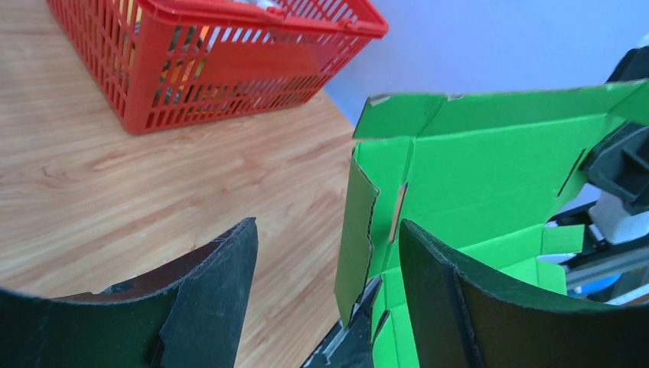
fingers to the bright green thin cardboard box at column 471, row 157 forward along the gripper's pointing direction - 26 millimeters.
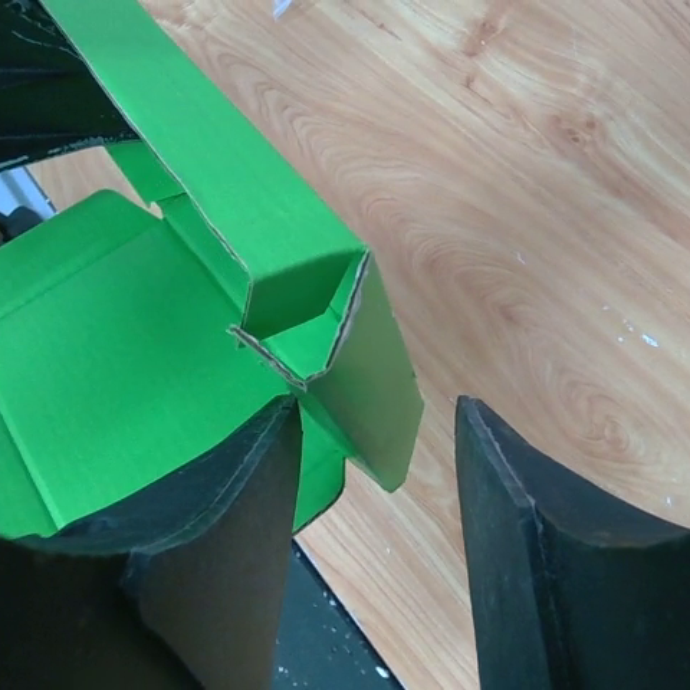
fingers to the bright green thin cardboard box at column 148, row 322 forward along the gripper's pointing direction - 54 millimeters.
